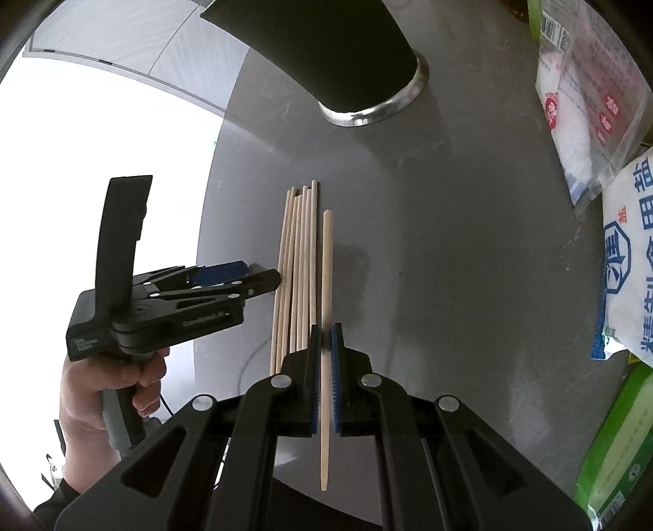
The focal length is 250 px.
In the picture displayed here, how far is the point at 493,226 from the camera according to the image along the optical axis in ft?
0.41

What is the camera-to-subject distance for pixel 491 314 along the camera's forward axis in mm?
120

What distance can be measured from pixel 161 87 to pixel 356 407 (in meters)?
1.77

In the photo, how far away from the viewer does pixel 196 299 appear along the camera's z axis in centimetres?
13.9

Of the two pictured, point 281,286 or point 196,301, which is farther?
point 281,286

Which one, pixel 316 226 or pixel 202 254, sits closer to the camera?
pixel 316 226

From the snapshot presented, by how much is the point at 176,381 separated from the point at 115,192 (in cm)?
152.7

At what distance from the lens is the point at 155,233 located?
1.19m

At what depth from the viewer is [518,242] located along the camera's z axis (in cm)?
11.4

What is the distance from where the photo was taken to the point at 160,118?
3.522ft

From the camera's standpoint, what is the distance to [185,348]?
126.9cm

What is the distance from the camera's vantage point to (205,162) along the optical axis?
4.546ft

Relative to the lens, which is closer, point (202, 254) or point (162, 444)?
point (162, 444)

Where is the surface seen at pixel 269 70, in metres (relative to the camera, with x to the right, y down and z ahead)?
(-0.086, -0.320, 0.298)

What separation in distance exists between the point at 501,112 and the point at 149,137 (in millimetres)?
1629

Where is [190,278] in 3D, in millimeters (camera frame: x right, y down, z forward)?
(-117, 6, 200)

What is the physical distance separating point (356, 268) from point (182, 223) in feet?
4.82
